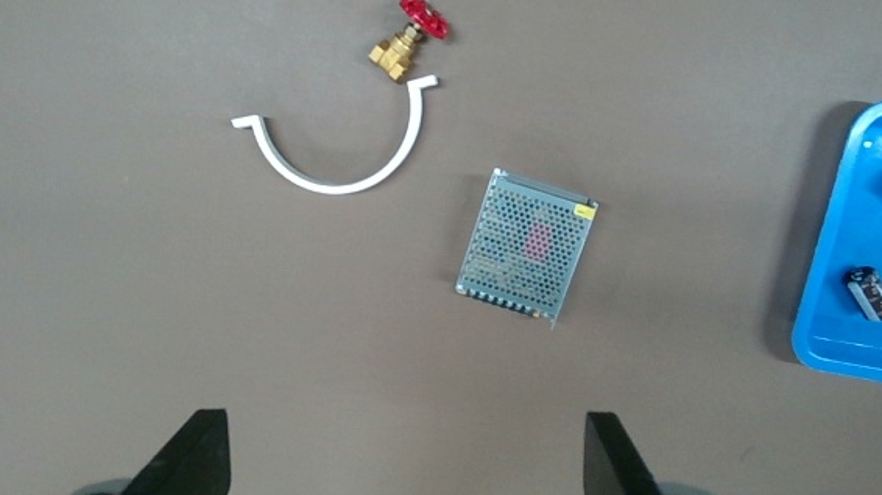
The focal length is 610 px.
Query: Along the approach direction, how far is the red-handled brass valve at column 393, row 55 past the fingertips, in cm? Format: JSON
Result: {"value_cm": 40.8}
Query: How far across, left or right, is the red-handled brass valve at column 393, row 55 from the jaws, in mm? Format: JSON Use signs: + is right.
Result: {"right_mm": -37}
